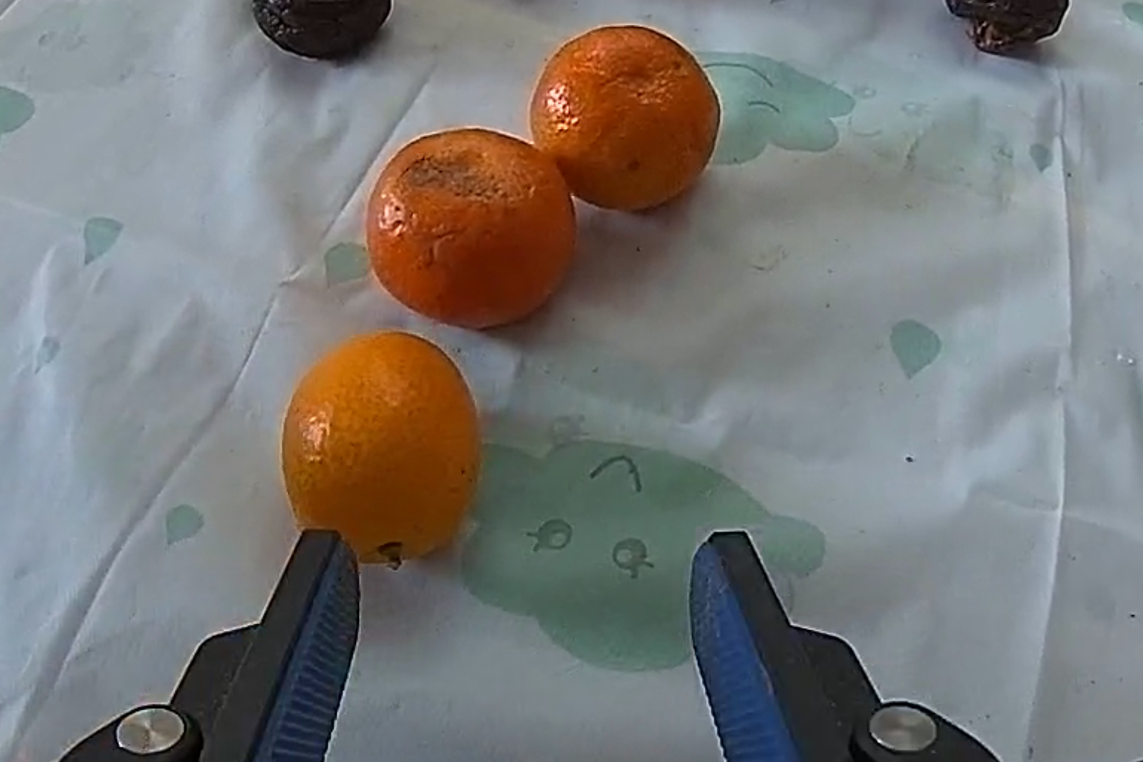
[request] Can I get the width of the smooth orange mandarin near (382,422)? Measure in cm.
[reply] It's about 3.3 cm across.
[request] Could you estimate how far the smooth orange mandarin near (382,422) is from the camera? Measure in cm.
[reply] Approximately 14.5 cm.
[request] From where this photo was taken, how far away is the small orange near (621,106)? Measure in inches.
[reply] It's about 7.3 in away.
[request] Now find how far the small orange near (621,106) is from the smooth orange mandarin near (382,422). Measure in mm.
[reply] Best guess: 84 mm.
